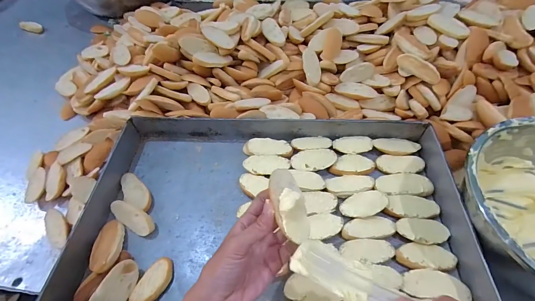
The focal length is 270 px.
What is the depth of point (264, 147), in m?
0.550
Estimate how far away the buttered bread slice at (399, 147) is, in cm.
53.5
